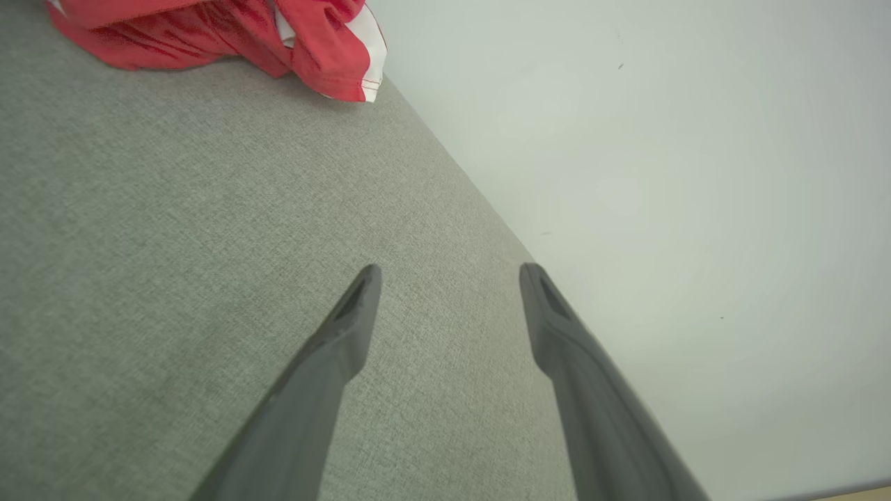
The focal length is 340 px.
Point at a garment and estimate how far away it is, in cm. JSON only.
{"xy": [209, 32], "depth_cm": 18.2}
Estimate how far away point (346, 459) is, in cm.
16.5
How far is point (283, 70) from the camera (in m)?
0.233
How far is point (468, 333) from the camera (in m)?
0.270
